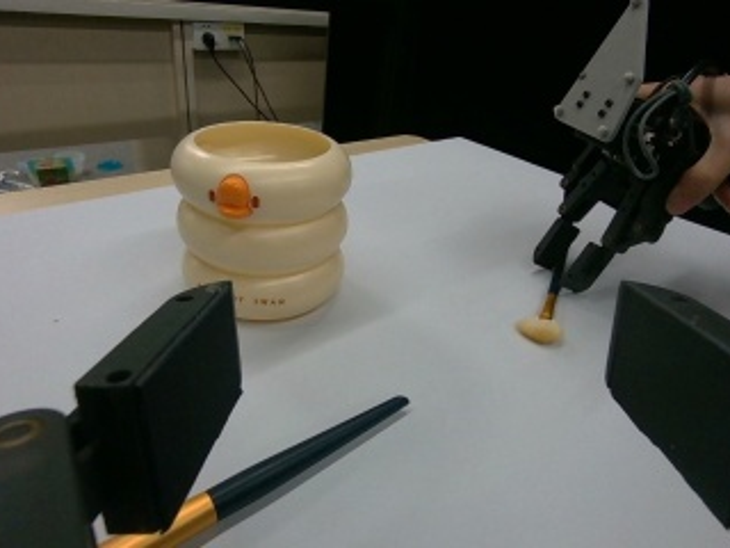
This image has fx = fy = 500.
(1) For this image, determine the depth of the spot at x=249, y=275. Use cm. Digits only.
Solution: 28.3
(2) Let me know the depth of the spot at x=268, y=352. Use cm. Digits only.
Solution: 28.1
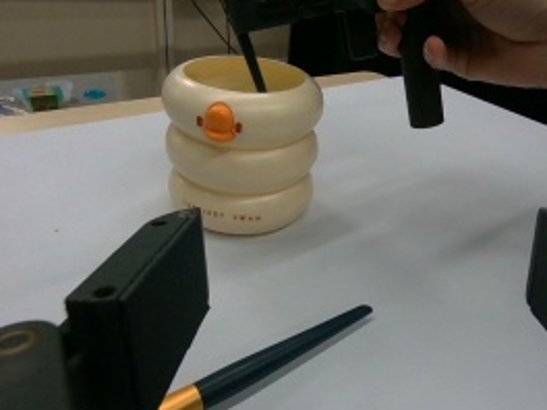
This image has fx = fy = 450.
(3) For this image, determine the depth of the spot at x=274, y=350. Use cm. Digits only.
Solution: 22.1
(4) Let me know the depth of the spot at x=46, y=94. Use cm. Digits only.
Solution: 200.5
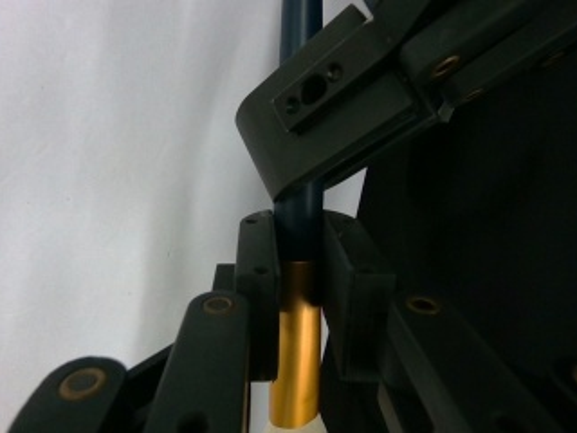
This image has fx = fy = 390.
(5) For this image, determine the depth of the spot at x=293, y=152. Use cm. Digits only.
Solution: 8.1
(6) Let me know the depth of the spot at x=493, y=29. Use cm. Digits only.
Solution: 8.3
